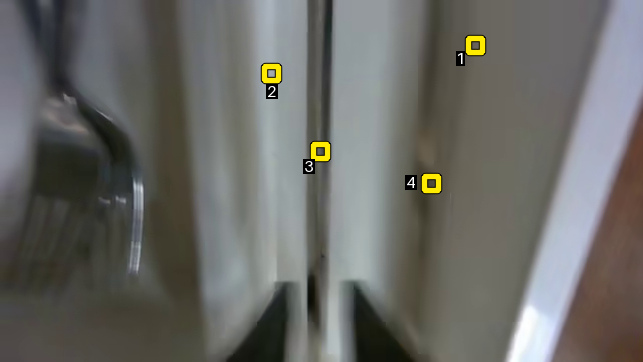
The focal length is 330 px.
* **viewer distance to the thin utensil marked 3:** 0.132 meters
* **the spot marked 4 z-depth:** 0.140 meters
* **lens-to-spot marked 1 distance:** 0.123 meters
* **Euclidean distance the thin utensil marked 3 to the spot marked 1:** 0.071 meters
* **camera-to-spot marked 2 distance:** 0.121 meters
